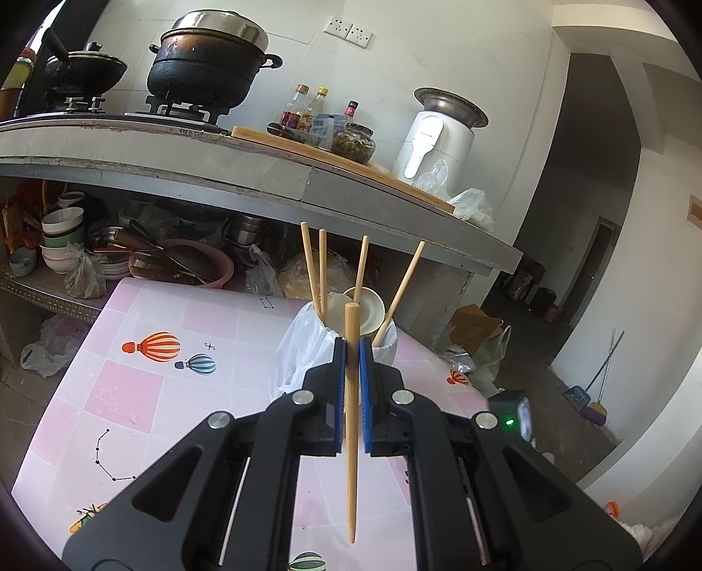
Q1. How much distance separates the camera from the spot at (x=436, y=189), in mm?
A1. 618 millimeters

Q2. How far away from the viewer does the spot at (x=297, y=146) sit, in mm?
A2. 363 millimeters

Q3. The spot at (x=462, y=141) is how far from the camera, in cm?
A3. 73.8 centimeters

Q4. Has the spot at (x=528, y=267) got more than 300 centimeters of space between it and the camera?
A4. yep

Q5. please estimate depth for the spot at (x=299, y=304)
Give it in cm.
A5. 57.5 centimeters

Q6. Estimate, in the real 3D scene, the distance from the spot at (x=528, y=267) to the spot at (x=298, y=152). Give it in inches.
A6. 189.1 inches

